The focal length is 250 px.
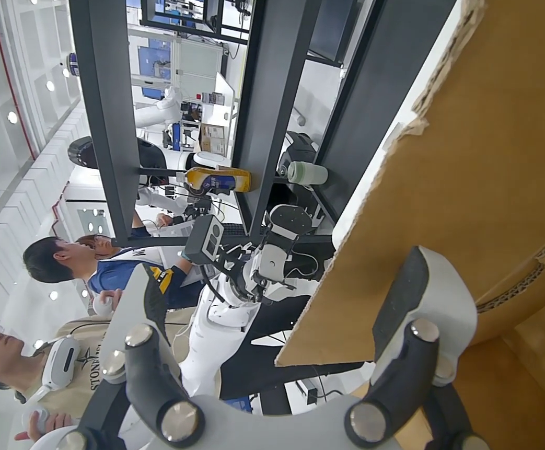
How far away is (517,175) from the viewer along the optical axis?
0.089 meters

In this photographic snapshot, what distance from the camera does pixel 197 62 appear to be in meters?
3.566

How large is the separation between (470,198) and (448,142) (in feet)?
0.099

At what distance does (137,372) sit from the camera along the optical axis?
0.068m

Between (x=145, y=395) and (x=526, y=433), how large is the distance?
302 millimetres

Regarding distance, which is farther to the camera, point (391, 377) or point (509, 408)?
point (509, 408)

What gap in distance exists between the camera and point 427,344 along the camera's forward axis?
66 mm

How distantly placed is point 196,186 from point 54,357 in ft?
2.266

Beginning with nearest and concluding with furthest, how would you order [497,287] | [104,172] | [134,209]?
[497,287]
[104,172]
[134,209]

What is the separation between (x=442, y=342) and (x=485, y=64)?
0.270 feet

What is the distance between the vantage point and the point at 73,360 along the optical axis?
810mm

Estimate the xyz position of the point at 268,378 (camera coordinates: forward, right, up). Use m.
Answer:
(0.901, -0.019, -0.569)

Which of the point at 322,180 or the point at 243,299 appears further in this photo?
the point at 322,180

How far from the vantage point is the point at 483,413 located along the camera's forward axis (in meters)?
0.183

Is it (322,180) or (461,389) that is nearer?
(461,389)

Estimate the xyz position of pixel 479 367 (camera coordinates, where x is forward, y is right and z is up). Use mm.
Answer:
(217, 198, -137)

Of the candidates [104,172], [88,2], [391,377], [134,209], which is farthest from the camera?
[134,209]

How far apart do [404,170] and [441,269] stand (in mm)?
36

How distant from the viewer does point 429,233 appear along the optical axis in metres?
0.099

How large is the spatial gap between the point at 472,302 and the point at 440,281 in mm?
11

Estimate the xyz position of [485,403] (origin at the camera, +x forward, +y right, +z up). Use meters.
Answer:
(0.191, 0.184, -0.155)

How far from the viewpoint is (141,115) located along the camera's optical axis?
4.230 ft

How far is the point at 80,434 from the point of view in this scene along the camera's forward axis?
6.1cm
